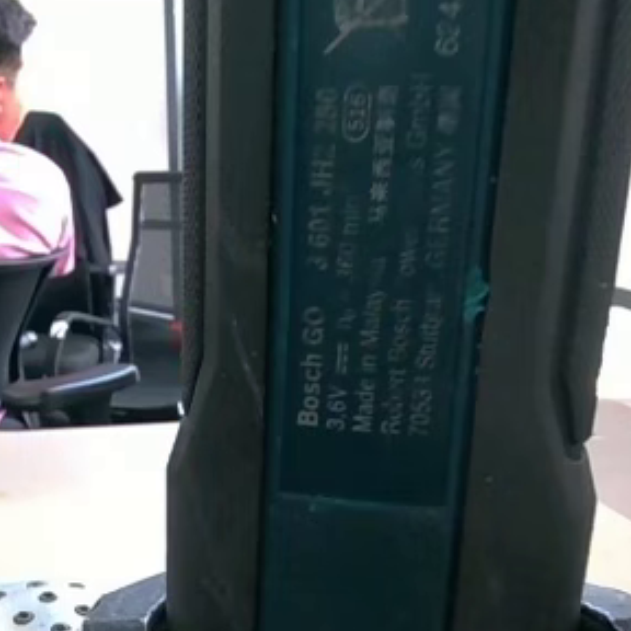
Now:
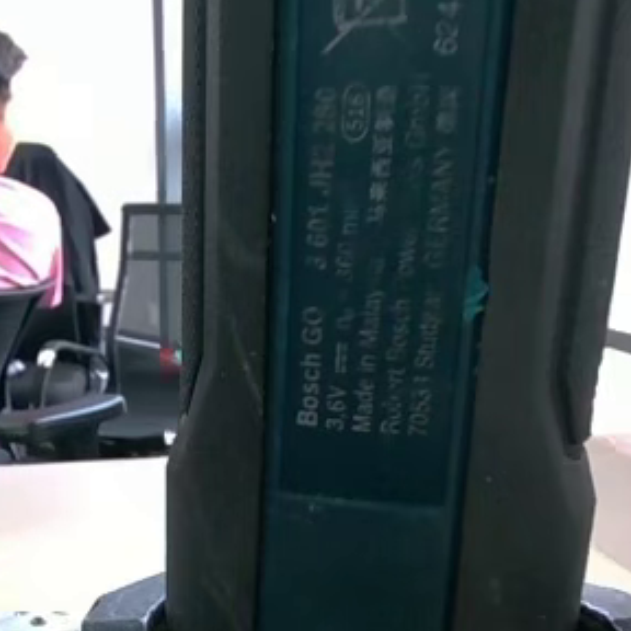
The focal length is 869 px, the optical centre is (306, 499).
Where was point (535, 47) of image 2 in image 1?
on the gripper
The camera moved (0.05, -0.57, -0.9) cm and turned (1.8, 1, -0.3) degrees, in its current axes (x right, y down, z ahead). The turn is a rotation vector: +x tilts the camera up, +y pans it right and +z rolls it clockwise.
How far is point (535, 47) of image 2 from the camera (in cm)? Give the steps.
Same point in image 1: it moves with the camera, so can't triangulate
Estimated depth ≈ 5.7 cm
